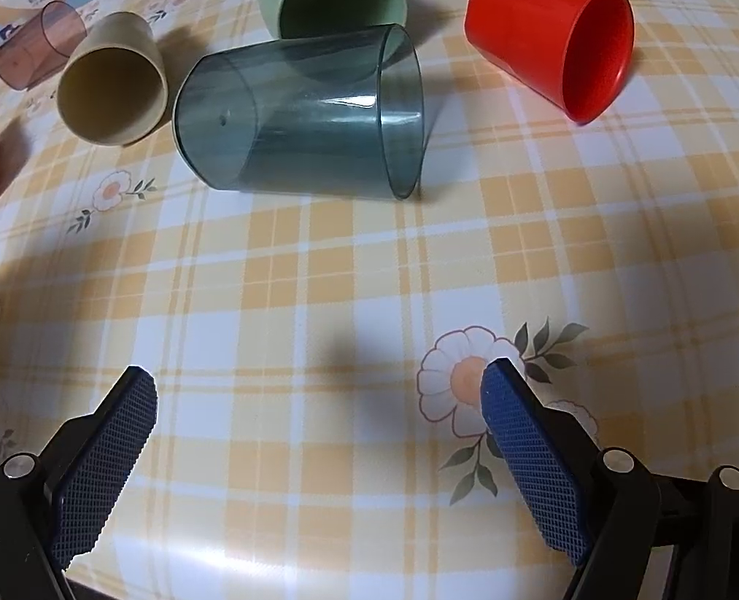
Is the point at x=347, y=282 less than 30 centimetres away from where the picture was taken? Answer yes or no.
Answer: Yes
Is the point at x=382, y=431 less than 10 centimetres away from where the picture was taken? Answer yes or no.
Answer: No
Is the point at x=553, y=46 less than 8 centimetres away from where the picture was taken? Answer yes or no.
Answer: No
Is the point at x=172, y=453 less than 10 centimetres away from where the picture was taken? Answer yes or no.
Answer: No
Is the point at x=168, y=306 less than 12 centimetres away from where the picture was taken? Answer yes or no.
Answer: No
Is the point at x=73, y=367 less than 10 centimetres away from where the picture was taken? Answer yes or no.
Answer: No
